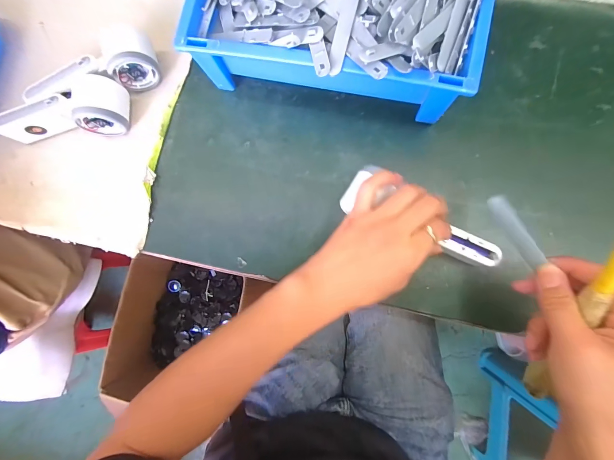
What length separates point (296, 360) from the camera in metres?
0.447

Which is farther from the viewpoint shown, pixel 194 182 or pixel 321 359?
pixel 321 359

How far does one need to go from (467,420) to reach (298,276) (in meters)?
1.040

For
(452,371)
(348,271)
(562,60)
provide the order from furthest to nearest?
(452,371) → (562,60) → (348,271)

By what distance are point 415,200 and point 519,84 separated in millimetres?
240

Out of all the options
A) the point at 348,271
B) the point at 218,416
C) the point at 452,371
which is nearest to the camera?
the point at 348,271

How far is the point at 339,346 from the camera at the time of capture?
48.3cm

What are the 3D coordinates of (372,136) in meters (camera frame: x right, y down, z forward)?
(0.081, -0.116, 0.364)

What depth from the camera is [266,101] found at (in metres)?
0.385

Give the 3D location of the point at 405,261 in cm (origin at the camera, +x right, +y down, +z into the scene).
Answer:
(8.2, 2.6, 24.5)

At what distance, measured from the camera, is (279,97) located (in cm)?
38.3

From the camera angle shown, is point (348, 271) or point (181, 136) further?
point (181, 136)

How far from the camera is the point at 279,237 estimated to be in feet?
1.187

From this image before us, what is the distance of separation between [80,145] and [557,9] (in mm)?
622

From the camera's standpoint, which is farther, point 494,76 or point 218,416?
point 494,76

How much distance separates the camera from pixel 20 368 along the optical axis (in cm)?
61.8

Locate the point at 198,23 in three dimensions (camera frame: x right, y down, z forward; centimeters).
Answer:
(-11.5, -22.1, 31.5)

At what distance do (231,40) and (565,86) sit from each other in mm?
388

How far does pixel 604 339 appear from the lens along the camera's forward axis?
215 mm

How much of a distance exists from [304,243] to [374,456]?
11.42 inches

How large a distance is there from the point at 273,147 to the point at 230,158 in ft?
0.187

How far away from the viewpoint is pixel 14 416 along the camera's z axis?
1.024 meters

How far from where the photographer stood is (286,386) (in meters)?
0.435
